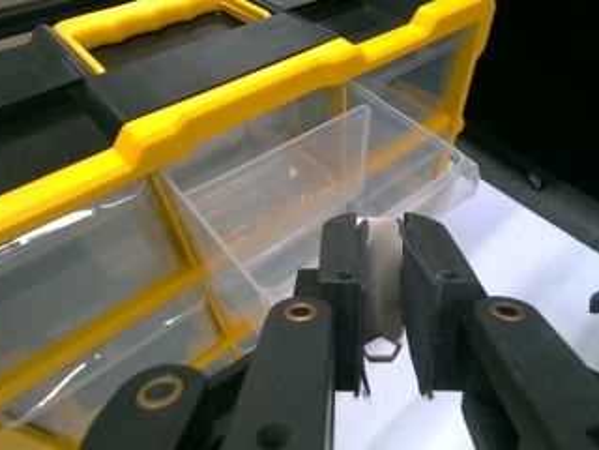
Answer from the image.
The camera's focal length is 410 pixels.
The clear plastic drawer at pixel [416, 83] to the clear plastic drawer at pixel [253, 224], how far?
approximately 16.3 centimetres
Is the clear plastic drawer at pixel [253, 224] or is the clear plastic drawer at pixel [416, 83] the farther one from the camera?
the clear plastic drawer at pixel [416, 83]
